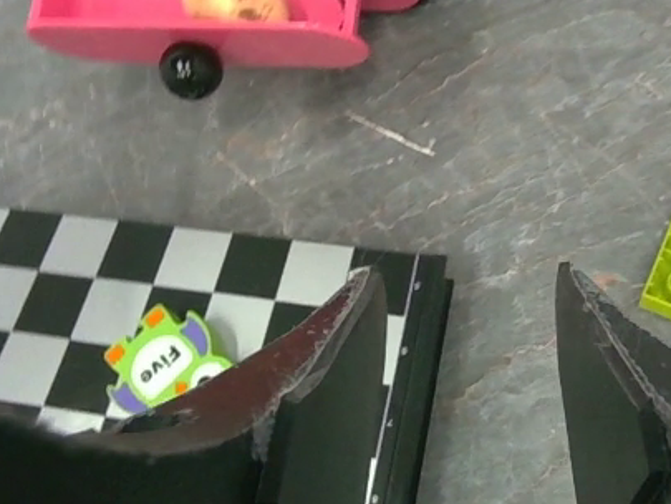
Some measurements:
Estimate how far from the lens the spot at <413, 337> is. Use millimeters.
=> 367 millimeters.
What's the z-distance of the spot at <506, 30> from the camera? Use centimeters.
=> 47.4 centimeters.
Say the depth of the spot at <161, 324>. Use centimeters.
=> 38.6 centimeters.
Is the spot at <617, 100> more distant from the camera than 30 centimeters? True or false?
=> True.
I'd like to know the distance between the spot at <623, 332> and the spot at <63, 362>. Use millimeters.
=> 365 millimeters.
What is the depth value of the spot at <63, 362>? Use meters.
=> 0.414 meters.
